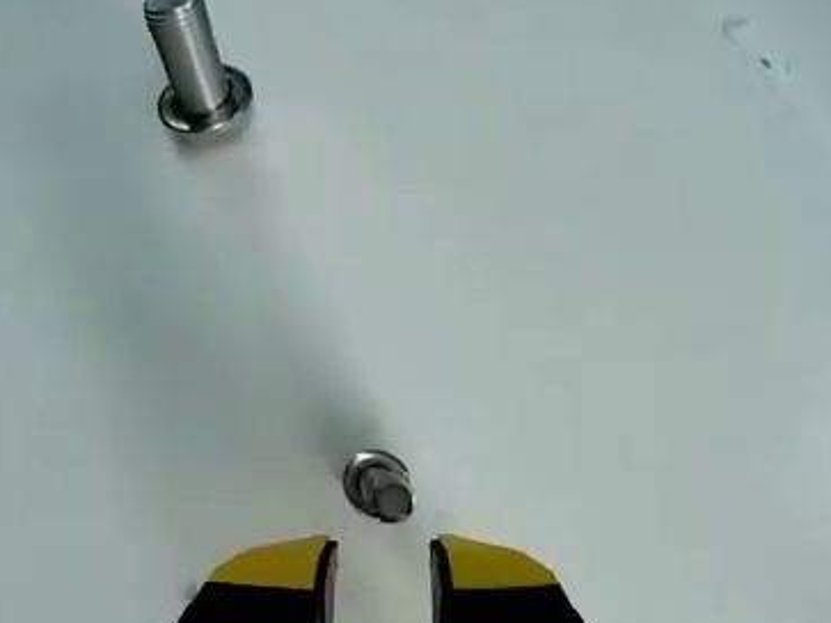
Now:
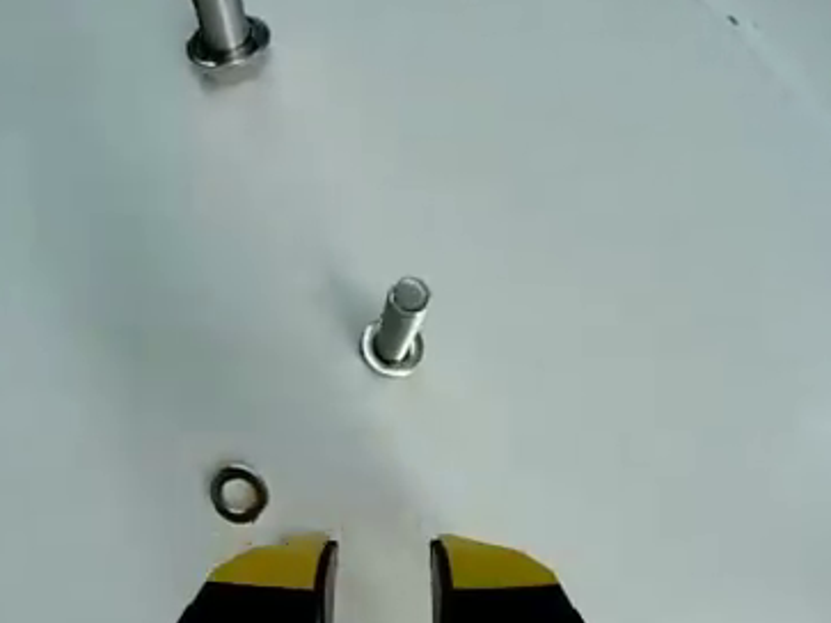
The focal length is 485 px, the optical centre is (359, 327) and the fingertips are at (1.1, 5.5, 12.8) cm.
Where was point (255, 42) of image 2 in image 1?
[236, 102]
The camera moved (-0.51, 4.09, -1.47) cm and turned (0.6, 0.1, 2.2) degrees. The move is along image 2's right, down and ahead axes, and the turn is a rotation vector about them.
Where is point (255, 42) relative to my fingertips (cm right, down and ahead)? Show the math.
Same point in image 1: (236, 102)
Lens distortion: too large to triangulate
Estimated depth: about 18.0 cm
Right of the camera: about -4.5 cm
Down from the camera: about -12.3 cm
From the fingertips = (right, down, depth) - fingertips = (-4.5, -12.3, 18.0) - (1.1, 5.5, 12.8) = (-5.6, -17.8, 5.2) cm
Would the fingertips close on that exact spot? no
